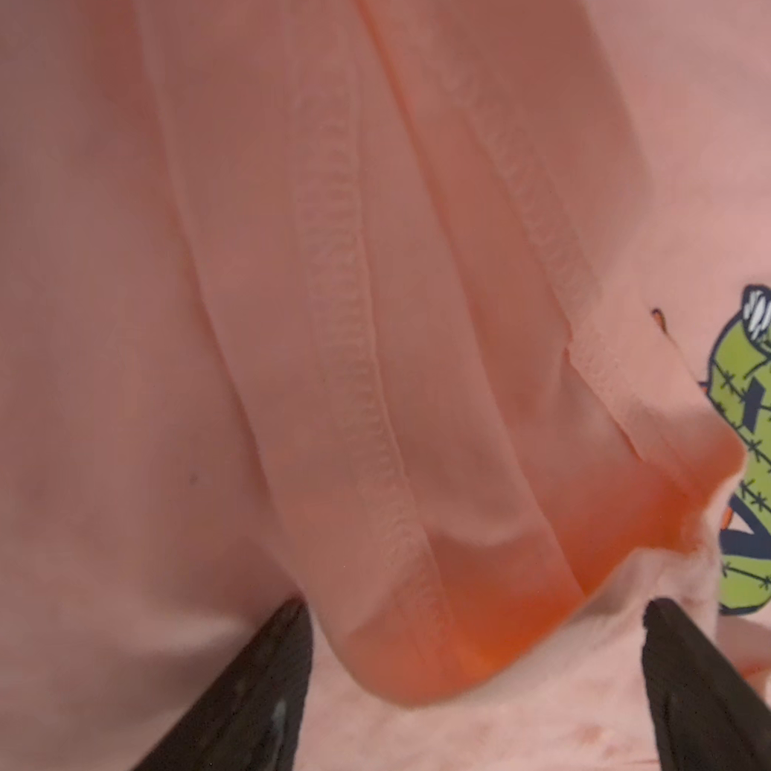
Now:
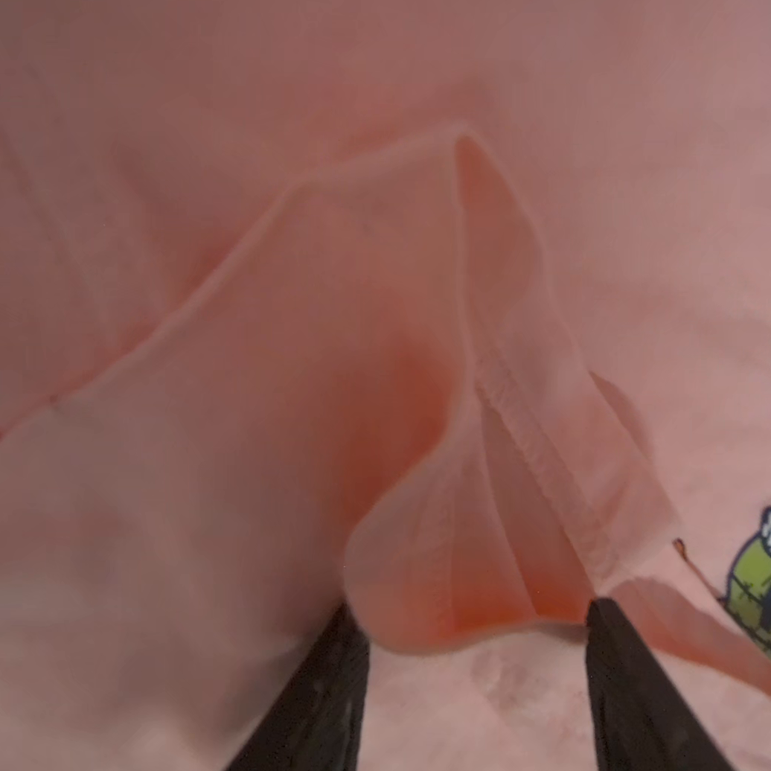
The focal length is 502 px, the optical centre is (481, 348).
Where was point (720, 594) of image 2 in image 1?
[701, 379]
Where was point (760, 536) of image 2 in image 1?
[742, 319]
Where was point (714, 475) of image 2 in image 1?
[693, 239]
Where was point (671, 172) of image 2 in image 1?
out of view
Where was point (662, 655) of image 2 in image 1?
[644, 432]
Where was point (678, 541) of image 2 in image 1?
[656, 311]
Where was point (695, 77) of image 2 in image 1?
out of view
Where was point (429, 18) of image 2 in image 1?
out of view
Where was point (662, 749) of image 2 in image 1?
on the gripper
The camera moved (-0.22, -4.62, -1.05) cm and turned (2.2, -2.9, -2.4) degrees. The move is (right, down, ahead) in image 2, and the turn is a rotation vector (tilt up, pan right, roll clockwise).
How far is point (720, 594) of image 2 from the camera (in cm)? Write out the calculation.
In image 1: (701, 379)
Lens distortion: small, but non-square pixels can throw off triangulation
Depth by eye ~ 13.1 cm
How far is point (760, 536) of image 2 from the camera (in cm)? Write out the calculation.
In image 1: (742, 319)
Lens distortion: small, but non-square pixels can throw off triangulation
Depth by eye ~ 13.3 cm
